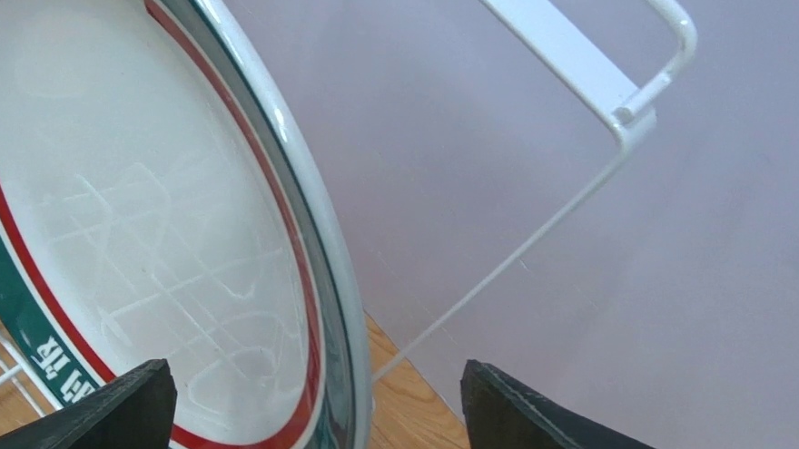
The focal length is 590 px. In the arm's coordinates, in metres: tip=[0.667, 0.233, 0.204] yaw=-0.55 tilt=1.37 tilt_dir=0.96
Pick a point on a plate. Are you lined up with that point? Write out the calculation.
Plate: pixel (120, 168)
Spot straight below the gripper: (317, 377)
Offset right in the image ≈ -0.058 m
Offset up in the image ≈ 0.060 m
Image right, in the arm's axes = (cos(yaw), sin(yaw)) = (cos(-0.55), sin(-0.55)) = (0.853, -0.523)
Image up, in the arm's axes = (-sin(yaw), cos(yaw)) = (0.523, 0.853)
Move = offset right × image right + offset up × image up = -0.058 × (0.853, -0.523) + 0.060 × (0.523, 0.853) = (-0.018, 0.082) m
New position = tip + move = (0.667, 0.233) + (-0.018, 0.082) = (0.649, 0.315) m
Distance to move = √((-0.018)² + 0.082²) = 0.084 m
Lined up (within 0.02 m)? 0.084 ≥ 0.02, so no
